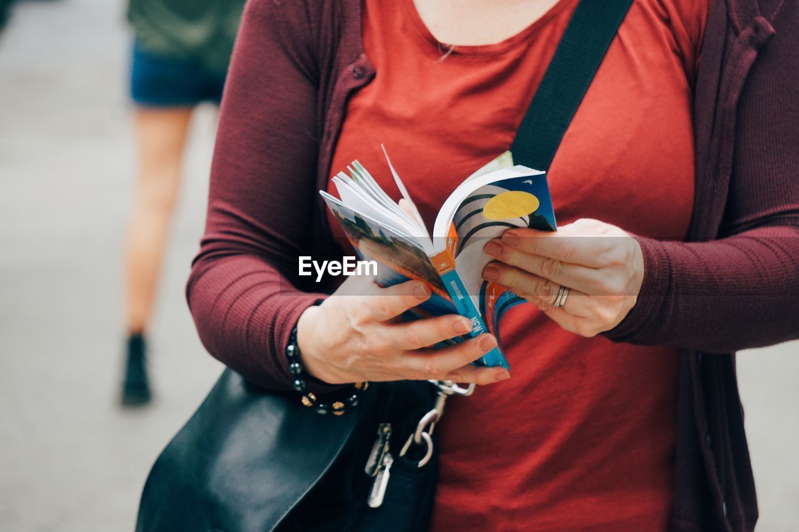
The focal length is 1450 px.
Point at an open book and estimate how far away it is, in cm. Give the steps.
Position in the image: (446, 238)
Edges: (336, 217), (554, 230)
Size in the image = √((554 − 336)² + (230 − 217)²) = 218 px
Physical size ≈ 17.8 cm
Distance from the camera = focal length × physical size ÷ size in the image = 1450 × 17.8 ÷ 218 = 118.4 cm
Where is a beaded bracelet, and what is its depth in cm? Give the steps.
Position in the image: (304, 386)
Edges: (286, 354), (344, 408)
Size in the image = √((344 − 286)² + (408 − 354)²) = 79 px
Physical size ≈ 7.2 cm
Distance from the camera = focal length × physical size ÷ size in the image = 1450 × 7.2 ÷ 79 = 132.2 cm
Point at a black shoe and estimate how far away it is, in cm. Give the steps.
Position in the image: (136, 374)
Edges: (135, 406), (137, 334)
Size in the image = √((137 − 135)² + (406 − 334)²) = 72 px
Physical size ≈ 14.4 cm
Distance from the camera = focal length × physical size ÷ size in the image = 1450 × 14.4 ÷ 72 = 290.0 cm
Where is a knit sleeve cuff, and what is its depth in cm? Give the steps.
Position in the image: (645, 295)
Edges: (630, 342), (662, 242)
Size in the image = √((662 − 630)² + (342 − 242)²) = 105 px
Physical size ≈ 9.0 cm
Distance from the camera = focal length × physical size ÷ size in the image = 1450 × 9.0 ÷ 105 = 124.3 cm
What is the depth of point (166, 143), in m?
2.793
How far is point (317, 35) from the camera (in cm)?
141.4
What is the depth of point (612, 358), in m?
1.378
